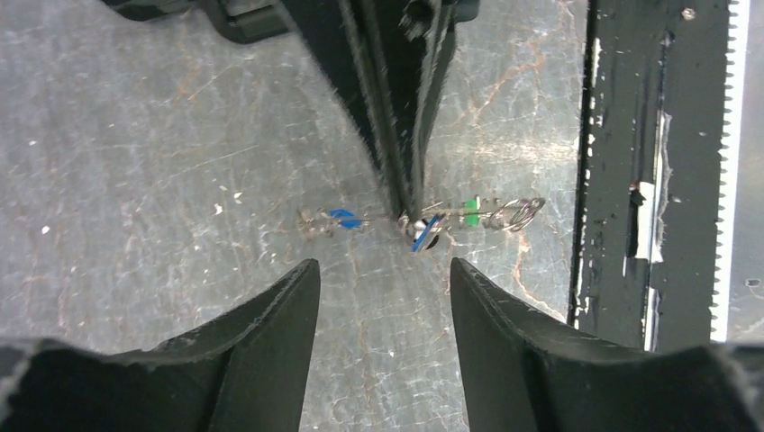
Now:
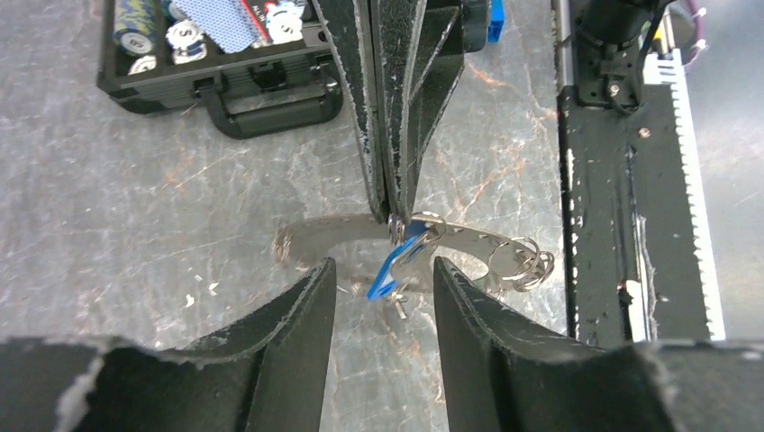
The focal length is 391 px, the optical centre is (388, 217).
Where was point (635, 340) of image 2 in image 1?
[640, 242]
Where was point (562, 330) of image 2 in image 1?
[568, 232]
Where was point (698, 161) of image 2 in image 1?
[746, 47]
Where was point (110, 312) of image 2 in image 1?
[151, 221]
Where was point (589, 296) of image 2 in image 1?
[600, 198]
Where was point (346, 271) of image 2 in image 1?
[360, 178]
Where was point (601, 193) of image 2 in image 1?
[626, 89]
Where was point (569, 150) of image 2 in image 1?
[597, 40]
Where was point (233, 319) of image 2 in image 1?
[259, 224]
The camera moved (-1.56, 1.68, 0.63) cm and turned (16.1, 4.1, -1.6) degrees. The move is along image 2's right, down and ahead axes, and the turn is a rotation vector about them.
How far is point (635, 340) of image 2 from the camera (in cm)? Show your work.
Same point in image 1: (640, 242)
Lens distortion: small
Without the rotation = (640, 242) rotated by (-16.1, -4.1, 1.6) degrees = (613, 361)
Parallax in x = 613 - 635 = -22 px
Pixels from centre = 613 - 388 = 225 px
Depth = (focal length * move right - pixels from centre * move ahead) / parallax = (391 * (-1.56) - 225 * 0.63) / (-22) = (-609.96 - 141.75) / (-22) = -751.71 / (-22) = 34.2 cm
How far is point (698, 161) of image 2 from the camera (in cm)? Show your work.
Same point in image 1: (746, 47)
Lens distortion: small
Without the rotation = (746, 47) rotated by (-16.1, -4.1, 1.6) degrees = (678, 180)
Parallax in x = 678 - 698 = -20 px
Pixels from centre = 678 - 388 = 290 px
Depth = (focal length * move right - pixels from centre * move ahead) / parallax = (391 * (-1.56) - 290 * 0.63) / (-20) = (-609.96 - 182.7) / (-20) = -792.66 / (-20) = 39.6 cm
